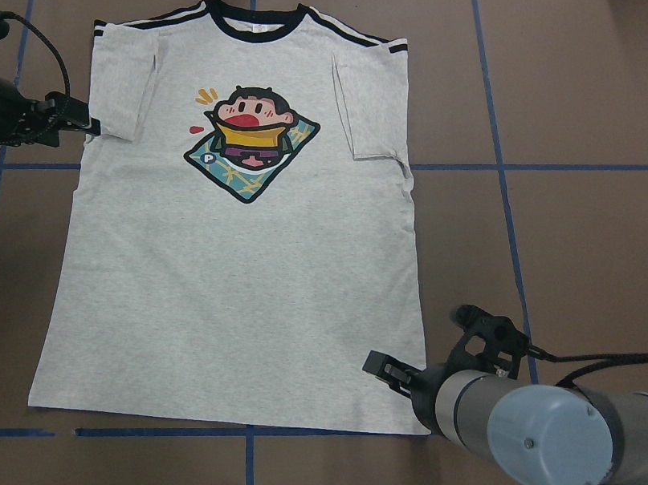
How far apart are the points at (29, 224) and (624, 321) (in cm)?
89.8
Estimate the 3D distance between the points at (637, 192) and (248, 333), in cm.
65.6
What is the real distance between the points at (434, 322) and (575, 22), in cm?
63.2
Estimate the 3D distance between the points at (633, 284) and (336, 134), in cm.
50.2
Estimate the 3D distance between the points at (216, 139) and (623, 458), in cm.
67.9
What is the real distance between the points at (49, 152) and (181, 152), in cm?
21.2
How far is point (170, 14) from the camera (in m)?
1.003
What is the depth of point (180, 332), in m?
0.804
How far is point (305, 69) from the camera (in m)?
0.969
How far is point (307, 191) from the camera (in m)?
0.881
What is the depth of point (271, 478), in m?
0.737
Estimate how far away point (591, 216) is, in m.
0.873
